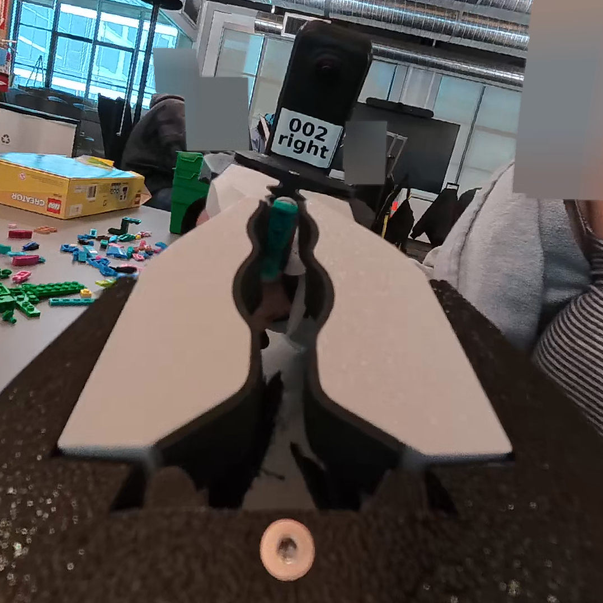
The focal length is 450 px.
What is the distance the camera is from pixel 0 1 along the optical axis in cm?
289.1

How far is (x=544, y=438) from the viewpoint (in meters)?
0.070

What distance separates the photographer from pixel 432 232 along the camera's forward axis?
4.395 metres

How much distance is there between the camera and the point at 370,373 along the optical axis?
77 mm

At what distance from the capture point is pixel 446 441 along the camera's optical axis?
0.227 feet

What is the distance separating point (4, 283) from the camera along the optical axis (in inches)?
14.39

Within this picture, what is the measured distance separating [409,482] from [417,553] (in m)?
0.010

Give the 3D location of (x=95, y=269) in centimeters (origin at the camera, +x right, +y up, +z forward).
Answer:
(-21.2, 3.6, 45.2)

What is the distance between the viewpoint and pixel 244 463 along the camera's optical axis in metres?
0.237

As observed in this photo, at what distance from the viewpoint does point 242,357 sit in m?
0.079

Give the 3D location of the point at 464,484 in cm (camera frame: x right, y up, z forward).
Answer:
(2.1, -2.3, 6.5)

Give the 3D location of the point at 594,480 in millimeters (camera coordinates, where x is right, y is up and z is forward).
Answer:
(39, -23, 66)

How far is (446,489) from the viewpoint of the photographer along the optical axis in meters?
0.065
